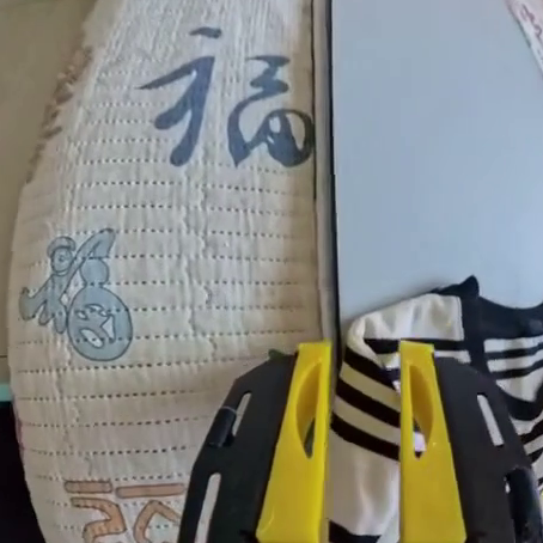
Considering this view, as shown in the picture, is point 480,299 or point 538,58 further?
point 538,58

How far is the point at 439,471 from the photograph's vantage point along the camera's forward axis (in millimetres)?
59

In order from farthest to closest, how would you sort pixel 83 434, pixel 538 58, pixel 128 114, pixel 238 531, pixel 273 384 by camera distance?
1. pixel 538 58
2. pixel 128 114
3. pixel 83 434
4. pixel 273 384
5. pixel 238 531

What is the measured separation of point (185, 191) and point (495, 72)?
0.42 m

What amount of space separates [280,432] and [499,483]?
0.06m

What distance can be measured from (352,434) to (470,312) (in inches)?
4.90

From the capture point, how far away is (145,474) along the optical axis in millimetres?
136

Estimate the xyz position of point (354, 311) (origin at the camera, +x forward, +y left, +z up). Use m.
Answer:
(0.183, -0.046, -0.022)

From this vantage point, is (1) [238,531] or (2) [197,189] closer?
(1) [238,531]

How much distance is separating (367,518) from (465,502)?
0.13 m

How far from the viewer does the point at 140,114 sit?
190 millimetres

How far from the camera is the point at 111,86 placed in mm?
190

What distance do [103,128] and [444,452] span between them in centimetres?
22.3

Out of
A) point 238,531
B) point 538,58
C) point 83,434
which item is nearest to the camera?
point 238,531

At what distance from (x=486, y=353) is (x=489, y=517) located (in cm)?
19.6

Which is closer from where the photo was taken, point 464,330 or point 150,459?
point 150,459

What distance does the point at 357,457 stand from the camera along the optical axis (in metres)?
0.15

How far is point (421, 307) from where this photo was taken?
18.9 centimetres

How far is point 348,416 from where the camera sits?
0.16 m

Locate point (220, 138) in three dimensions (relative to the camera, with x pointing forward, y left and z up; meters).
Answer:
(0.196, 0.032, 0.078)

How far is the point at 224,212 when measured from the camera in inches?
7.21

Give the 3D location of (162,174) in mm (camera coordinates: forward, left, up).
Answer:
(182, 61, 53)

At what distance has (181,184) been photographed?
0.599 ft
